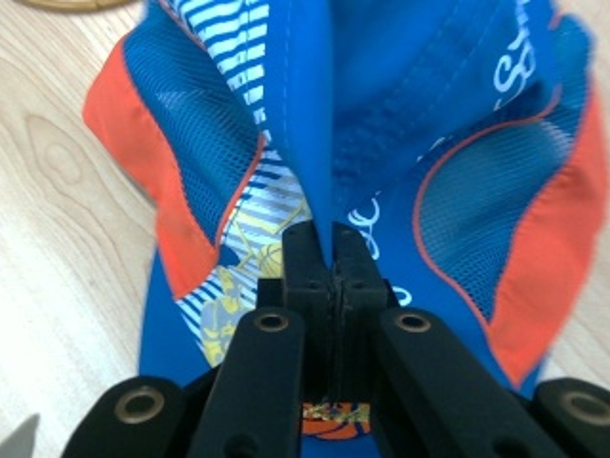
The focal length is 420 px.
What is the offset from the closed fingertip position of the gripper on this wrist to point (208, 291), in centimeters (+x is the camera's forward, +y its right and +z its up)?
(3.5, -3.8, -1.6)

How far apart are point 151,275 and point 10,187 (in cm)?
8.5

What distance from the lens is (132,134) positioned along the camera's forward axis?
161 mm

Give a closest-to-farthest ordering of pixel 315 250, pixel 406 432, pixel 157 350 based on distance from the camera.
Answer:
1. pixel 406 432
2. pixel 315 250
3. pixel 157 350

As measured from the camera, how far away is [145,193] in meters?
0.188

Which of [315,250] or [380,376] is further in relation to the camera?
[315,250]

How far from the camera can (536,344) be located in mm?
173

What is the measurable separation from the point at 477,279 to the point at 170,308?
128 millimetres

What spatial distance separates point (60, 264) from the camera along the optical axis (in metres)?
0.184

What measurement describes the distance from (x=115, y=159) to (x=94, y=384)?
0.335ft

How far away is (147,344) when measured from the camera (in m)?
0.173

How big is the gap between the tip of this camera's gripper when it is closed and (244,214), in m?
0.030

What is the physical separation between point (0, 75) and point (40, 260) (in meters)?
0.099

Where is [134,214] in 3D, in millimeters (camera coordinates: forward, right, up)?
(187, -79, 7)

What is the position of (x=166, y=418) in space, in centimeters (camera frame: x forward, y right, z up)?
(5.2, -1.8, -2.4)

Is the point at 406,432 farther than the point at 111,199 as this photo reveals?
No

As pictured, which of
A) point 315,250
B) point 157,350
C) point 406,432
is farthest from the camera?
point 157,350

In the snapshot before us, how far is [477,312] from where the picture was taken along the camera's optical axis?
0.170 m

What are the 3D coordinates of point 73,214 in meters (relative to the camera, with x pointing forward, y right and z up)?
(0.188, -0.108, 0.007)

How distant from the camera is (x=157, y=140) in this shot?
15.4cm

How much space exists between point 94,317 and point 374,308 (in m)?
0.149

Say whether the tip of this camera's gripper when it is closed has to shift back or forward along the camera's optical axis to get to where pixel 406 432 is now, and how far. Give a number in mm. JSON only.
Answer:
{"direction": "back", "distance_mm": 51}

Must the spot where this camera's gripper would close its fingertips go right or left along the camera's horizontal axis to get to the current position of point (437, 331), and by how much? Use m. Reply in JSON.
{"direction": "right", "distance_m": 0.019}

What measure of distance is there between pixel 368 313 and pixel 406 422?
0.074ft

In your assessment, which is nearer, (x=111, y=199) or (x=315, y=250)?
(x=315, y=250)

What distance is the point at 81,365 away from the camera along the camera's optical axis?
17.7 centimetres

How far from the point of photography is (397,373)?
0.063 meters
